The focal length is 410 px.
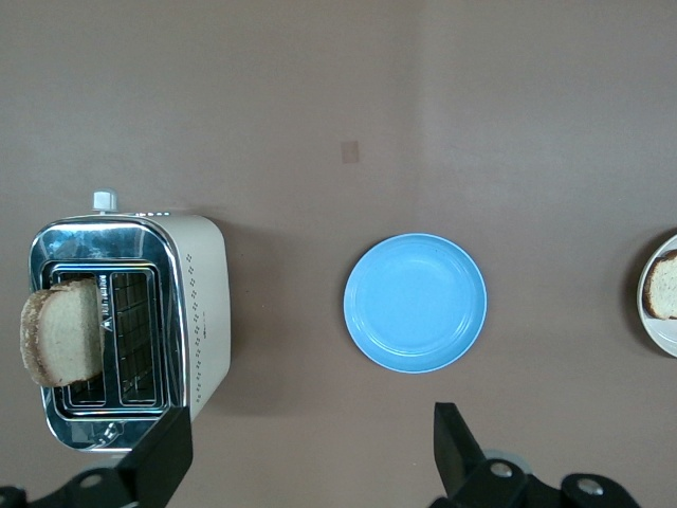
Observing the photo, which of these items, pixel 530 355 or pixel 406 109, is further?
pixel 530 355

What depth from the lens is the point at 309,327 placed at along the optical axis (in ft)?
1.95

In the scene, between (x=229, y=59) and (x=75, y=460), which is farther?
(x=75, y=460)

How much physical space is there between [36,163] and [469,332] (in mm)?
648

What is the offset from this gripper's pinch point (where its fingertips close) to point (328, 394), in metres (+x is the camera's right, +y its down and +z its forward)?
(-0.010, 0.138, 0.441)

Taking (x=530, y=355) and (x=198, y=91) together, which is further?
(x=530, y=355)

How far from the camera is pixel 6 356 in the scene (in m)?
0.60

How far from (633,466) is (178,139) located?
2.704 feet

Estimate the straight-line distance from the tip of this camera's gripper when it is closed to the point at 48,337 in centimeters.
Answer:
33.1

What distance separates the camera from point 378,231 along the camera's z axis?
576 mm

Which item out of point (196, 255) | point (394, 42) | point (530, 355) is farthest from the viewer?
point (530, 355)

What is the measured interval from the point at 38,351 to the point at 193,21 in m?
0.44

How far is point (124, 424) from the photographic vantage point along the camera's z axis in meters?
0.42

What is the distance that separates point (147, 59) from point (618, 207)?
68.0 centimetres

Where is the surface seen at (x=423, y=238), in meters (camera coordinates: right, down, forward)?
(0.111, -0.027, 0.559)

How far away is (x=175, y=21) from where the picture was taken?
1.775ft

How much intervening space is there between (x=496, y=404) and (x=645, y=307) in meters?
0.25

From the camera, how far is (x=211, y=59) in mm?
547

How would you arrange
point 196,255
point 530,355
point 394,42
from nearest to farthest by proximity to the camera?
point 196,255 → point 394,42 → point 530,355

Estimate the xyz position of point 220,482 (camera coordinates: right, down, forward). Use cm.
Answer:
(-18.6, 34.3, 62.4)

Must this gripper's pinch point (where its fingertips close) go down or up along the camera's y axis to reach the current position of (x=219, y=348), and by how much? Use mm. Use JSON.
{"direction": "down", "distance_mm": 54}

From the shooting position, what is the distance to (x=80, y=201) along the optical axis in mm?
571

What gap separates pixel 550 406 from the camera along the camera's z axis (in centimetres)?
60.7

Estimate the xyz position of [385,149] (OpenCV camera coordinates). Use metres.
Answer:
(0.060, -0.149, 0.562)

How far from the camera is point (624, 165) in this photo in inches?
22.20

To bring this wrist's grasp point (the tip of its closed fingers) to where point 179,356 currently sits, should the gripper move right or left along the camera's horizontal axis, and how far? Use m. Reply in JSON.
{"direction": "left", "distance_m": 0.155}
